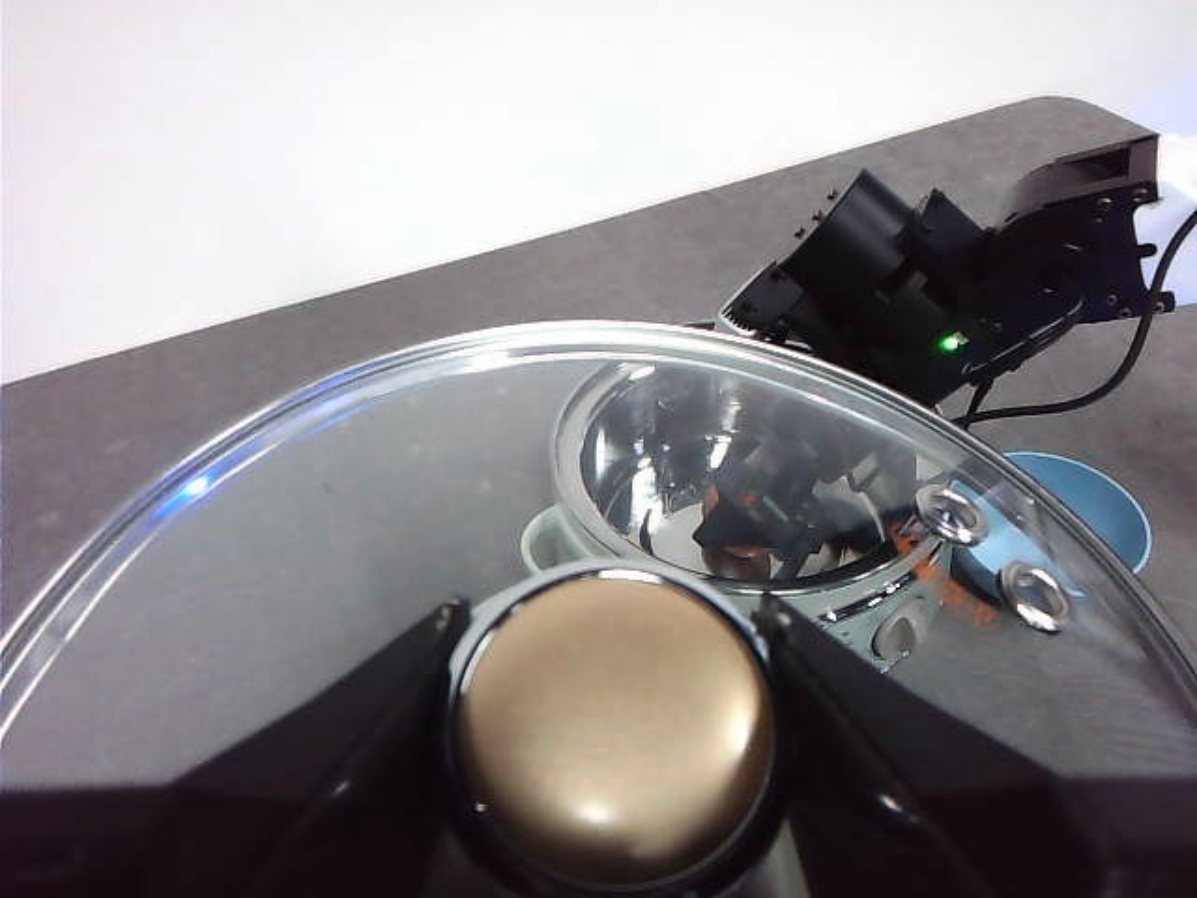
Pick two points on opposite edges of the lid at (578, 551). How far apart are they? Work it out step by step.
Physical size ≈ 20.5 cm
Opposite edges: (75, 556), (1104, 546)
Size in the image = √((1104 - 75)² + (556 - 546)²) = 1029 px
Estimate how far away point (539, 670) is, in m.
0.107
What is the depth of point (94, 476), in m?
0.723
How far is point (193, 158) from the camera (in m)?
0.766
